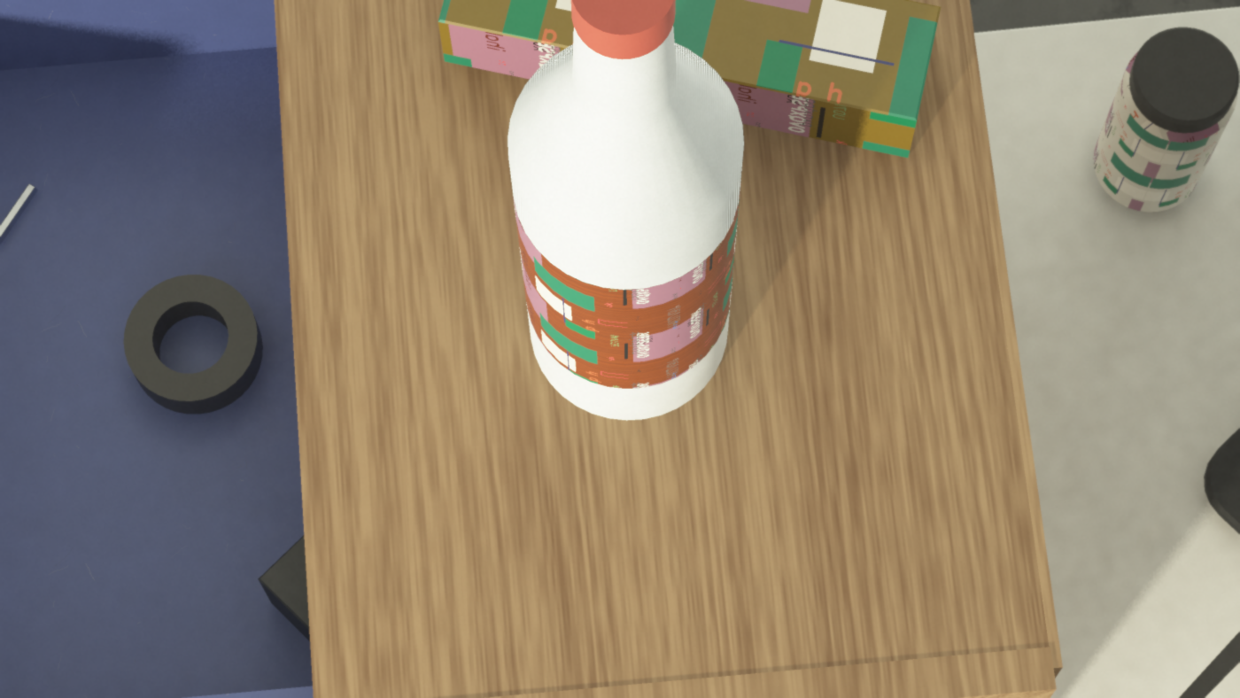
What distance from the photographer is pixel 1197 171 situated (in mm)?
1581

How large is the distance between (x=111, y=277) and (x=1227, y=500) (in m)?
0.66

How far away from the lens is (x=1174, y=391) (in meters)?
1.60

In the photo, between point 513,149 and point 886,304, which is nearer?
point 513,149

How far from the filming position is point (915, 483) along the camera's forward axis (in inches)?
42.15

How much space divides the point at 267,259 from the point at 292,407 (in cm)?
6.8

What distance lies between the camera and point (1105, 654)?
61.03 inches

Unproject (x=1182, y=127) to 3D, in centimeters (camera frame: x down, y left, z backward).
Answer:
(-11.8, -29.9, -151.1)

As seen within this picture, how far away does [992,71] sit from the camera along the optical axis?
1658 mm

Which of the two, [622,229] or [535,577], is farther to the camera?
[535,577]

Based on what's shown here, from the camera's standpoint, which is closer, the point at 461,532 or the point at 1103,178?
the point at 461,532

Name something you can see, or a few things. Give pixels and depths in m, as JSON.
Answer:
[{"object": "jar", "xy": [1166, 119], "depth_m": 1.508}]

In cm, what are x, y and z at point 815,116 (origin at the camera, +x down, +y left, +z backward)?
(-8.9, -7.5, -109.3)

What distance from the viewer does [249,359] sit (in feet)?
3.91

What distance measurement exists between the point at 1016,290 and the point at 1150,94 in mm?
157

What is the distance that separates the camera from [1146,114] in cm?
151.8

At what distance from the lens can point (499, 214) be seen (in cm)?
110.6

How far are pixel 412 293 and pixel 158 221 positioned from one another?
183mm
